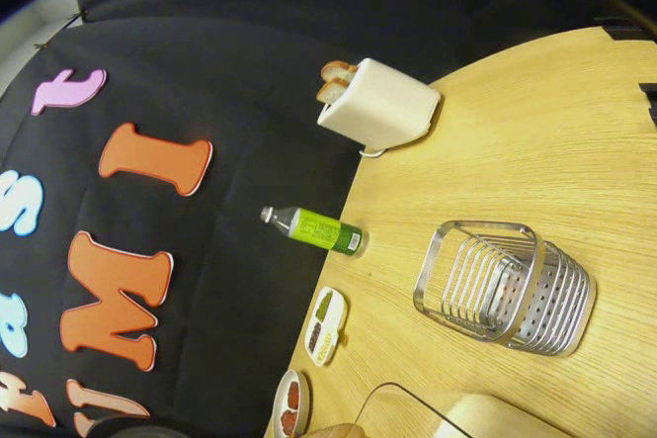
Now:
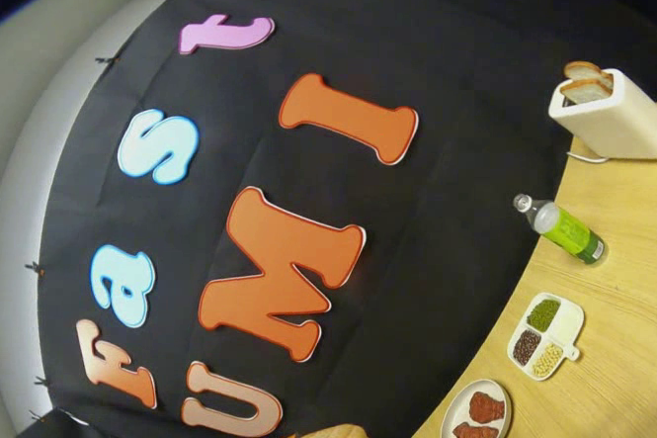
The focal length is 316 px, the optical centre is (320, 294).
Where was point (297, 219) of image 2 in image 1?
[118, 254]
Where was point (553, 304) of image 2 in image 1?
[329, 296]
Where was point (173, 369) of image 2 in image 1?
[56, 389]
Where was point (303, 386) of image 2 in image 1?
[157, 391]
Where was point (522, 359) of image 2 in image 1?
[312, 348]
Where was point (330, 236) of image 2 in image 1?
[144, 264]
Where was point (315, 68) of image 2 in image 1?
[130, 117]
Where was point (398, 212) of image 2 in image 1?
[199, 233]
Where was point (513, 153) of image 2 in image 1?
[303, 161]
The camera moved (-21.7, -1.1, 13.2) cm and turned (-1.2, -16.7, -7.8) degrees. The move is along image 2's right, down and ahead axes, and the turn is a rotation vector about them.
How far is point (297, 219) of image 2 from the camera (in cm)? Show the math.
In image 1: (118, 254)
Lens distortion: too large to triangulate
Depth ≈ 60.9 cm
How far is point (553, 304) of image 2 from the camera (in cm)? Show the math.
In image 1: (329, 296)
Lens distortion: too large to triangulate
Depth ≈ 44.8 cm
